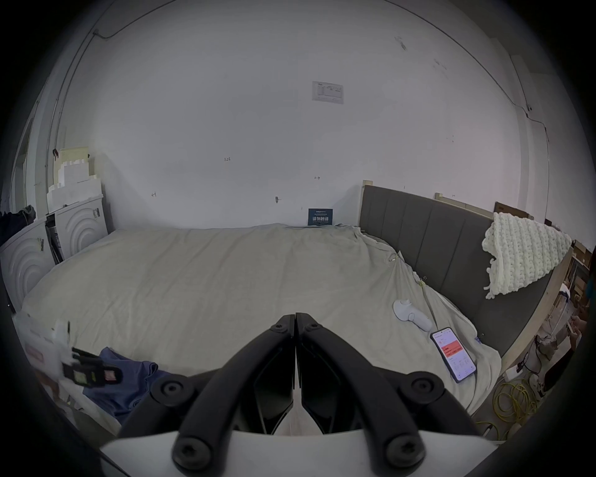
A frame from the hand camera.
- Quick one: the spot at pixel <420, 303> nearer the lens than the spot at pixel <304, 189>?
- yep
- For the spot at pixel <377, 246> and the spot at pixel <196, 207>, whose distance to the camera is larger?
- the spot at pixel <196, 207>
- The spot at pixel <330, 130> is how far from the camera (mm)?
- 1041 mm
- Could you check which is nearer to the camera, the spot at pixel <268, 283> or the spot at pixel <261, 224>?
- the spot at pixel <268, 283>
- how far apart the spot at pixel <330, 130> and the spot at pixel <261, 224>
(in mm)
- 808 mm
